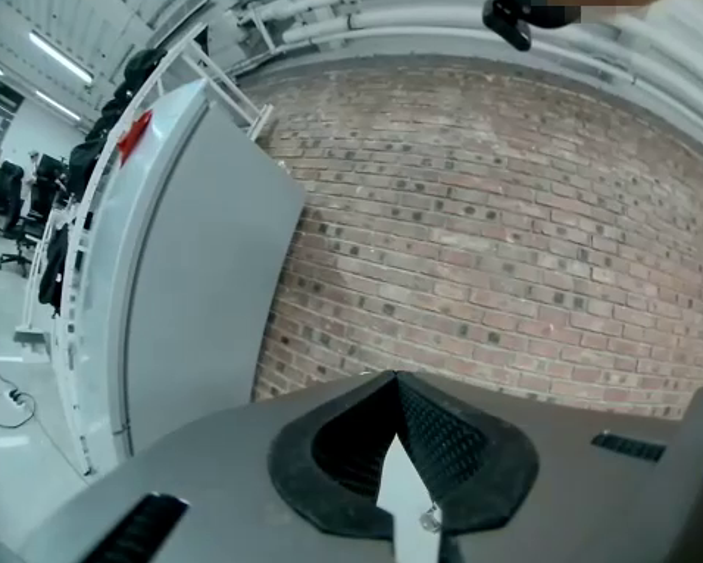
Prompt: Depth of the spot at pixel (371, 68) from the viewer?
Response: 37 inches

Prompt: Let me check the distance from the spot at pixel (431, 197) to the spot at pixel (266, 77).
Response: 65 inches

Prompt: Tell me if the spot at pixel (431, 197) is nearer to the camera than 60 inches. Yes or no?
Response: yes

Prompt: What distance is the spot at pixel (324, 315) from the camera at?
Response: 32 inches

